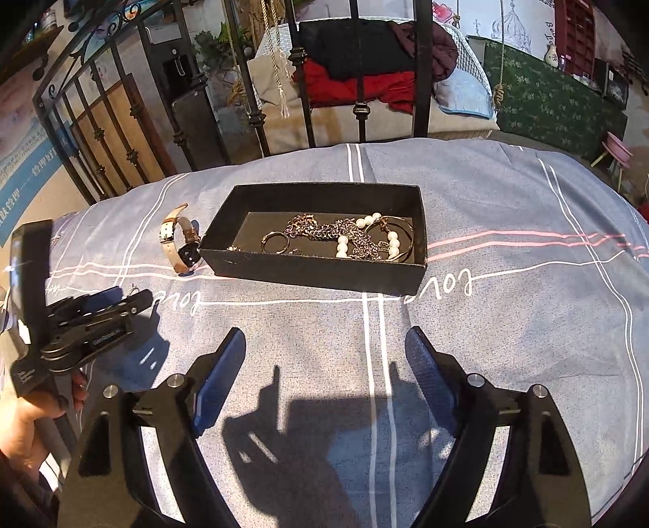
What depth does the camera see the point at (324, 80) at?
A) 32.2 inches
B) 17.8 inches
A

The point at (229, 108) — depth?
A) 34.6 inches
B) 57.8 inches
B

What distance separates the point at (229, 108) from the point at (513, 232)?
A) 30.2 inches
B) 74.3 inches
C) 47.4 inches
B

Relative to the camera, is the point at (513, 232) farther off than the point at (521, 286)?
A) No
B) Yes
B

